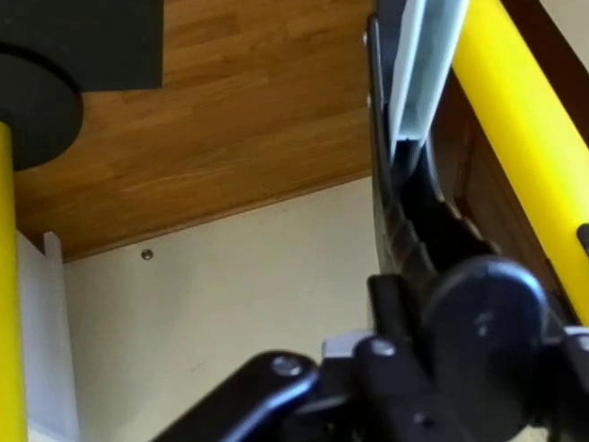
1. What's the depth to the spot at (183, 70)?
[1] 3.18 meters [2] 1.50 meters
2
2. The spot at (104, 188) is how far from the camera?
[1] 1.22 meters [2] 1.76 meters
2
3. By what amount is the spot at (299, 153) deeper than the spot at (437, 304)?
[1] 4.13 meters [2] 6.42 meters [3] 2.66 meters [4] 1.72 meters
4
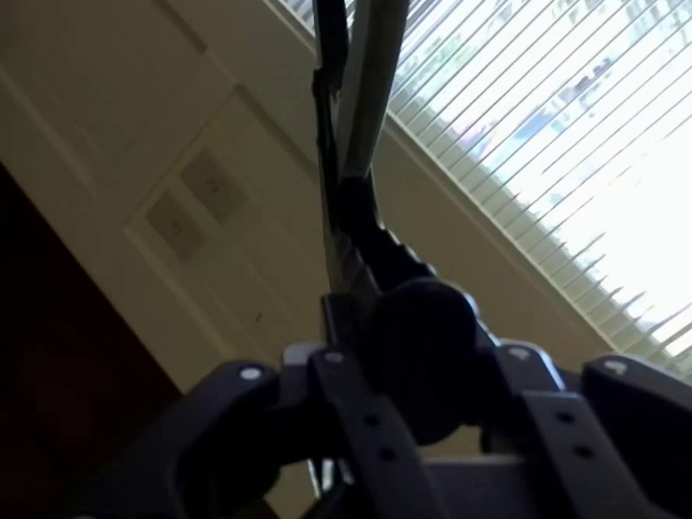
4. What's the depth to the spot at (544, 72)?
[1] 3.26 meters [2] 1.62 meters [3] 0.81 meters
3
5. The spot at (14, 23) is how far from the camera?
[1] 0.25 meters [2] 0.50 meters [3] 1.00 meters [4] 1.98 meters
3
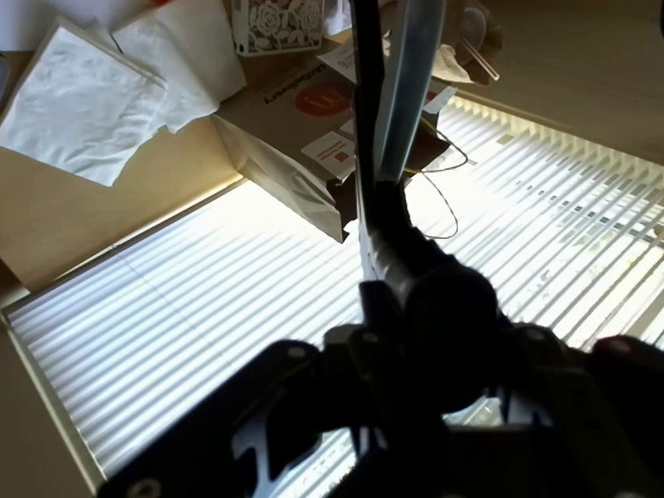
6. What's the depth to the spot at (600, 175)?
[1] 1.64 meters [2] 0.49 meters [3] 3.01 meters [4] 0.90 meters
4
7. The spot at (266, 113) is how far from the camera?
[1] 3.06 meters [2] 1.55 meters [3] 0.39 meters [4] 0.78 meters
4
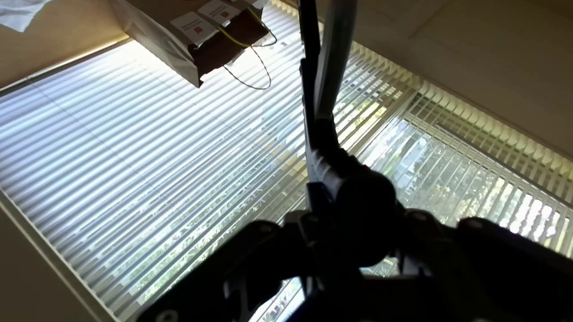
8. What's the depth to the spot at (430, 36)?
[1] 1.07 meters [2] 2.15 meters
1
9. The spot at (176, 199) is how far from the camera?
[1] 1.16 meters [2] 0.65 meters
2
